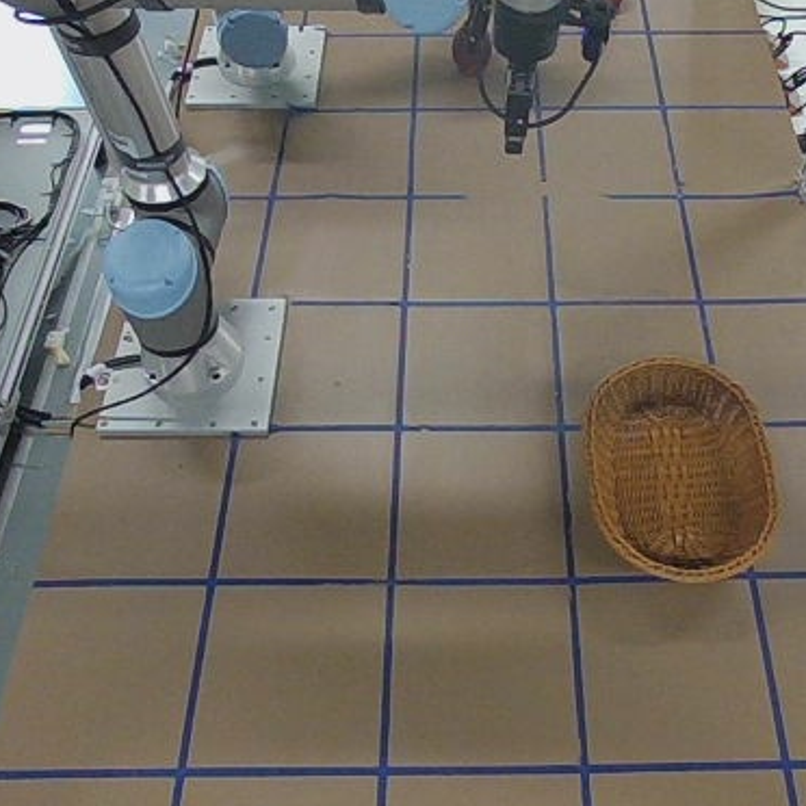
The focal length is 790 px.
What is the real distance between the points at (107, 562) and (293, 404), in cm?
34.2
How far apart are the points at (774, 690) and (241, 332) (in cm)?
92.0
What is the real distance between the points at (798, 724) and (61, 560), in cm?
98.0
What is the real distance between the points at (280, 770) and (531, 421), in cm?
58.5
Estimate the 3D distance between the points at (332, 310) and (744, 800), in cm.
92.0
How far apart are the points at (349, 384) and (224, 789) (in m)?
0.591
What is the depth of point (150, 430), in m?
1.177
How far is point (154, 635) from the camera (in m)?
1.028
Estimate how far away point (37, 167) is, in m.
2.430
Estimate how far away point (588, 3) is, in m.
0.868
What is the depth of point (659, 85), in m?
1.570
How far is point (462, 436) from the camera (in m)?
1.176
